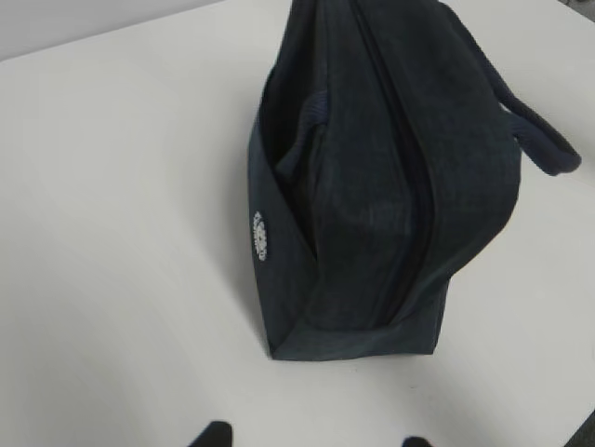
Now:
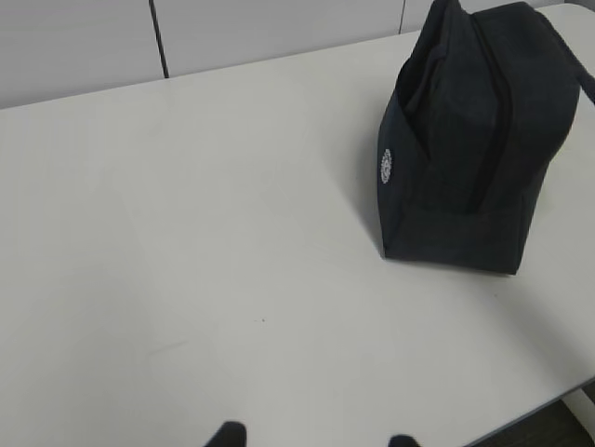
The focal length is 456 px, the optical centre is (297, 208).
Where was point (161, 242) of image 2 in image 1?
out of view
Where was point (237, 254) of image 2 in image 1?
[99, 427]
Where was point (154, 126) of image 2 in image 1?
out of view
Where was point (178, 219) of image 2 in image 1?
[7, 387]
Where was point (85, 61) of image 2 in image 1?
out of view
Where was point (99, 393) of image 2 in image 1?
out of view
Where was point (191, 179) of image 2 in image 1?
[16, 315]
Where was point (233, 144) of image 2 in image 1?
[70, 245]
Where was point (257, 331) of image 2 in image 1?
out of view
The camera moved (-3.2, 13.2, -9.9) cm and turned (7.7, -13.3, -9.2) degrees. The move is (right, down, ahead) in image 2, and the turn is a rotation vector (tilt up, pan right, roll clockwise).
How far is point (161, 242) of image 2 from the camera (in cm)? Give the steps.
Match in image 1: out of view, so can't triangulate
Depth by eye: about 43.1 cm
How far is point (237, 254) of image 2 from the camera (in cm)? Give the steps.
Match in image 1: (99, 427)
Lens distortion: small
Without the rotation = (99, 427) rotated by (-7.7, 13.3, 9.2) degrees = (170, 459)
Shift in y = 459 - 254 = 205 px
Pixels from centre = 459 - 208 = 251 px
Depth = (focal length * move down - pixels from centre * move ahead) / shift = (456 * 13.2 - 251 * (-9.9)) / 205 = (6019.2 - (-2484.9)) / 205 = 8504.1 / 205 = 41.5 cm
